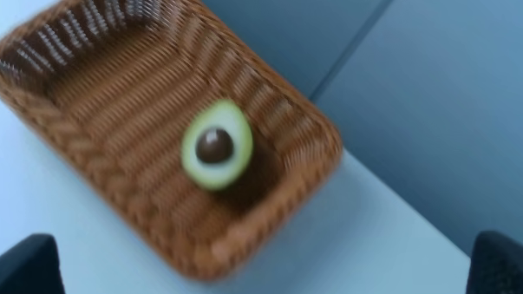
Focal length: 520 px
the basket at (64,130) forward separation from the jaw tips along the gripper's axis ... 31 centimeters
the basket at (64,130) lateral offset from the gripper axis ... 16 centimeters to the left
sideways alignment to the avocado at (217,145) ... 3 centimeters to the left
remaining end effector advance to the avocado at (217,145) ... 31 centimeters
